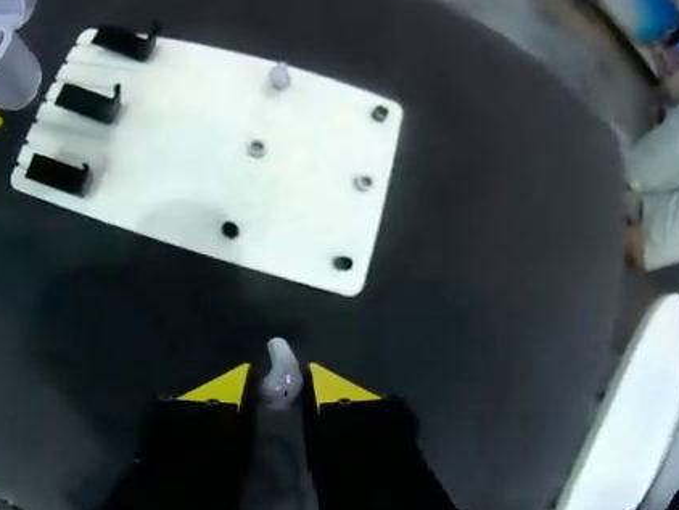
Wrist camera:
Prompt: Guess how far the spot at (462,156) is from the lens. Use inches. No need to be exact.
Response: I'd estimate 11in.

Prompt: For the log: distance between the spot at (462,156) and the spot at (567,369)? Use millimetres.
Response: Somewhere around 250mm.

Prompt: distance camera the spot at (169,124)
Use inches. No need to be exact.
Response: 8in from the camera.

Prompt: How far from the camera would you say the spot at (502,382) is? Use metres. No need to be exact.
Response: It's roughly 0.27m from the lens.

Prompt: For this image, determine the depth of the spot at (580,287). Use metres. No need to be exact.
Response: 0.30m, roughly.

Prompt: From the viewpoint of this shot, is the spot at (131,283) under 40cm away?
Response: yes

